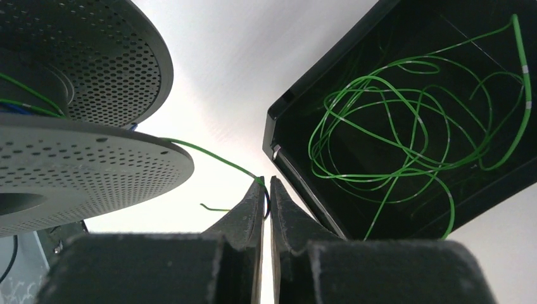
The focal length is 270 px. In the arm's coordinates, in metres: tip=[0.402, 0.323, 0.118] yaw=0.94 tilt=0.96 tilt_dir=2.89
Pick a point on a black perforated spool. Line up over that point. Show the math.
Black perforated spool: pixel (92, 37)
Spot straight below the gripper: (308, 172)
Gap right in the image ≈ -0.064 m
Gap up in the image ≈ 0.071 m
Image right, in the arm's axes = (cos(yaw), sin(yaw)) = (cos(0.94), sin(0.94)) = (0.590, 0.808)
Image up, in the arm's axes = (-sin(yaw), cos(yaw)) = (-0.808, 0.590)
Move = gap right × image right + gap up × image up = -0.064 × (0.590, 0.808) + 0.071 × (-0.808, 0.590) = (-0.095, -0.010) m
New position = tip + move = (0.402, 0.323) + (-0.095, -0.010) = (0.307, 0.313) m
Length of the move = √((-0.095)² + (-0.010)²) = 0.096 m
Lined up before moving (within 0.02 m)? 0.096 ≥ 0.02, so no
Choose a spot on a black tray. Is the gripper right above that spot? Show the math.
Black tray: pixel (415, 26)
Spot straight below the gripper: (308, 172)
Gap right in the image ≈ 0.071 m
Gap up in the image ≈ 0.101 m
Image right, in the arm's axes = (cos(yaw), sin(yaw)) = (cos(0.94), sin(0.94)) = (0.590, 0.808)
Image up, in the arm's axes = (-sin(yaw), cos(yaw)) = (-0.808, 0.590)
Move = gap right × image right + gap up × image up = 0.071 × (0.590, 0.808) + 0.101 × (-0.808, 0.590) = (-0.040, 0.117) m
New position = tip + move = (0.402, 0.323) + (-0.040, 0.117) = (0.362, 0.440) m
Length of the move = √((-0.040)² + 0.117²) = 0.124 m
Lined up (within 0.02 m)? 0.124 ≥ 0.02, so no
